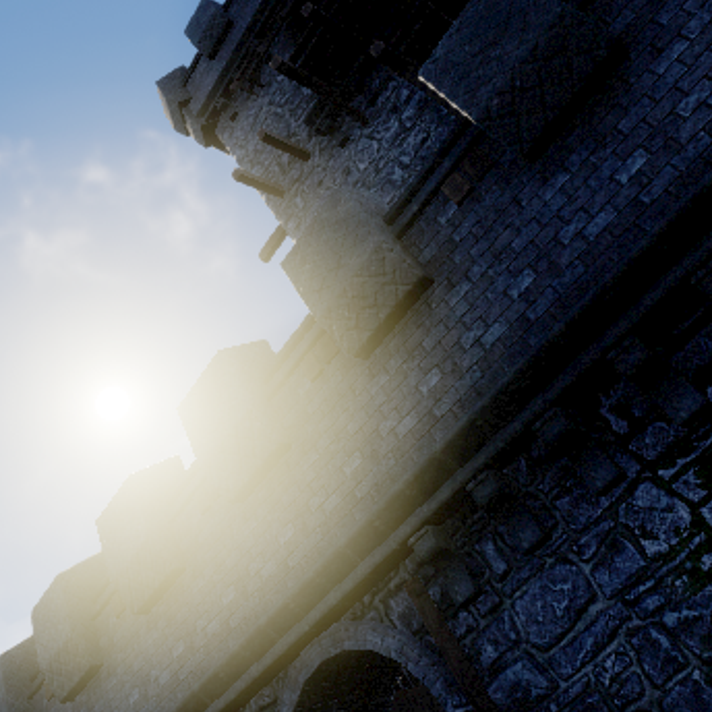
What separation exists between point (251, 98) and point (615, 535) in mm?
16878

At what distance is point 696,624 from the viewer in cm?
636

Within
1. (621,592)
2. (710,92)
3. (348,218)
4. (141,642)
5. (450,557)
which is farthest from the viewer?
(141,642)

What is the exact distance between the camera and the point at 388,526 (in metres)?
8.08

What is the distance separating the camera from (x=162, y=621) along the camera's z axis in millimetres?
10555

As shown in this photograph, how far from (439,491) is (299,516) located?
2.17 meters

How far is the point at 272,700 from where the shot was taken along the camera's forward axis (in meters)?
9.44

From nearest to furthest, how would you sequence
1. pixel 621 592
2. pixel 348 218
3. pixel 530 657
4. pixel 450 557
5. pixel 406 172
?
pixel 621 592 < pixel 530 657 < pixel 450 557 < pixel 348 218 < pixel 406 172

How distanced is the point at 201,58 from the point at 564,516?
1928 centimetres

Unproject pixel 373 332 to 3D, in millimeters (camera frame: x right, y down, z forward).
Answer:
(166, -311, 8173)

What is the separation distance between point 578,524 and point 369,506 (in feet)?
7.60

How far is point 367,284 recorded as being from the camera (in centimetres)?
810

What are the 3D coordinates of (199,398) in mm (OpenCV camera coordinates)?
(-2408, 628, 9864)

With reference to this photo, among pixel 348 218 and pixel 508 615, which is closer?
pixel 508 615

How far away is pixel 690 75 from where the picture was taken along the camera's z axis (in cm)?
646

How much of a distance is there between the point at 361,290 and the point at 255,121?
1312 centimetres

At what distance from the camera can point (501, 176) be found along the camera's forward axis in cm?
760

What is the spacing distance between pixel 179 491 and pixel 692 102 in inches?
344

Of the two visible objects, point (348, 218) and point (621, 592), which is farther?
point (348, 218)

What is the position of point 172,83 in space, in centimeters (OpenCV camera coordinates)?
(-631, -936, 2152)

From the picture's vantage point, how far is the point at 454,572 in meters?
7.77

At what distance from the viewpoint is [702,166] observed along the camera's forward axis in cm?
630

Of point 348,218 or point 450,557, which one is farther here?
point 348,218
